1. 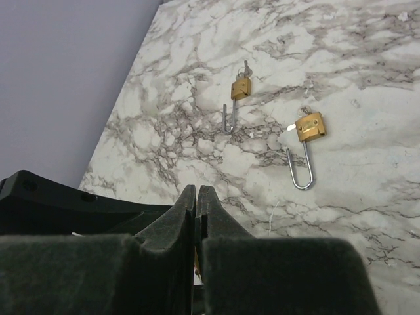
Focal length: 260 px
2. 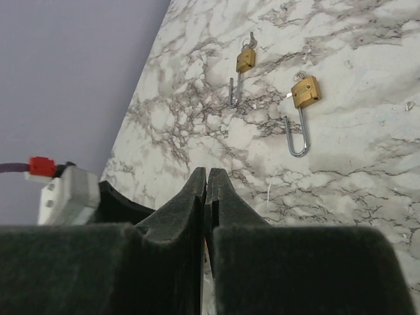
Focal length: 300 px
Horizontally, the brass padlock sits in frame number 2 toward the right.
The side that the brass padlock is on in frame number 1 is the right.
